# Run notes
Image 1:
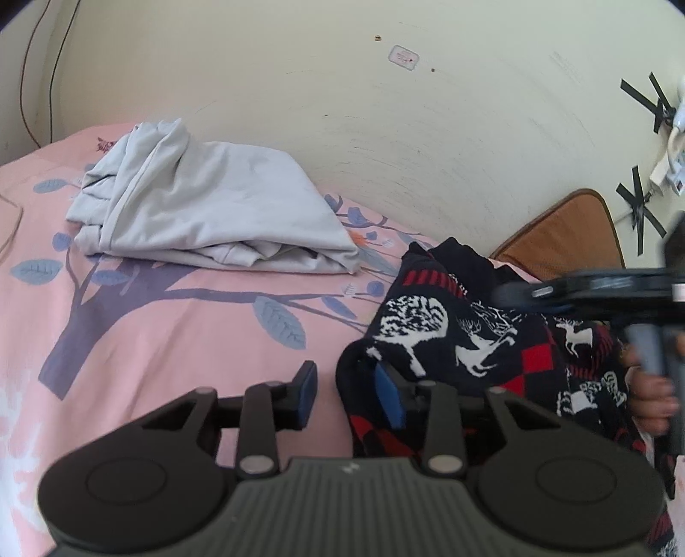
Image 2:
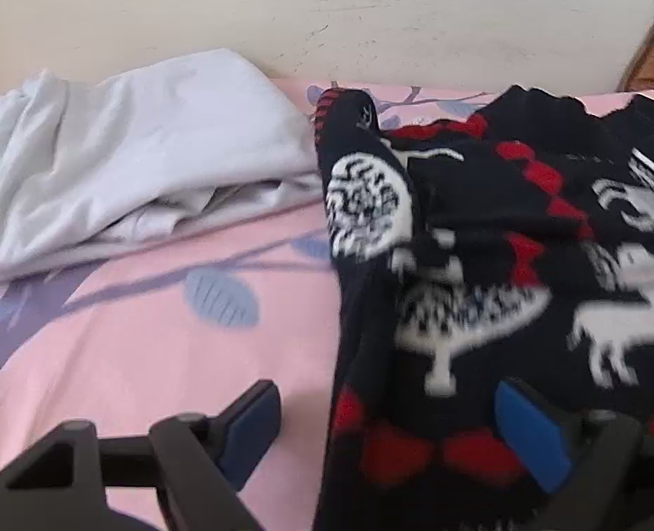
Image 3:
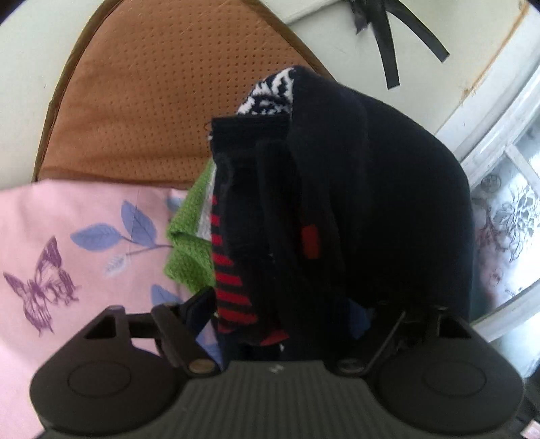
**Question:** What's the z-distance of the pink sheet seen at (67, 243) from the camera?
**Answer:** 14.2 cm

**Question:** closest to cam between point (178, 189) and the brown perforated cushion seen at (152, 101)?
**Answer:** the brown perforated cushion seen at (152, 101)

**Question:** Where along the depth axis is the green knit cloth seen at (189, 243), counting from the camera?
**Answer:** 14.8 cm

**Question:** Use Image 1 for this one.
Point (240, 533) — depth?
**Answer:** 3.8 cm

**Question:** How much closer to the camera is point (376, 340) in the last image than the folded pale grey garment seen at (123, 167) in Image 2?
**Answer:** 18.3 cm

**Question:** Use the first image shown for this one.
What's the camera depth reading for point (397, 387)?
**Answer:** 11.0 cm

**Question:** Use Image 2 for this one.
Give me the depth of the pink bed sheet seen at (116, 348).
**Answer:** 18.6 cm

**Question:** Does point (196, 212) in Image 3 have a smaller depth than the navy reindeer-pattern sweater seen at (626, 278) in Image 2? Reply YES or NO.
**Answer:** YES

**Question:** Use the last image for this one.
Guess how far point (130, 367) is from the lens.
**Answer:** 5.1 cm

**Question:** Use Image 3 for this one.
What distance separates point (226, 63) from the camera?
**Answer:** 14.3 cm

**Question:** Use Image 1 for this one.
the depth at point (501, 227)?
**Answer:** 44.4 cm

